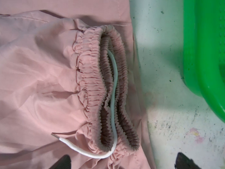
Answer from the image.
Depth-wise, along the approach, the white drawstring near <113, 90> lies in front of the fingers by 7.1 centimeters.
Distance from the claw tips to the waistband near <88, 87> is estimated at 8.5 centimeters.
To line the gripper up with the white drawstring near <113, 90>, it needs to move 0.8 centimeters to the left.
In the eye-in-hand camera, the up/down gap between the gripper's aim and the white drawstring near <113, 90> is 2.9 centimeters up.
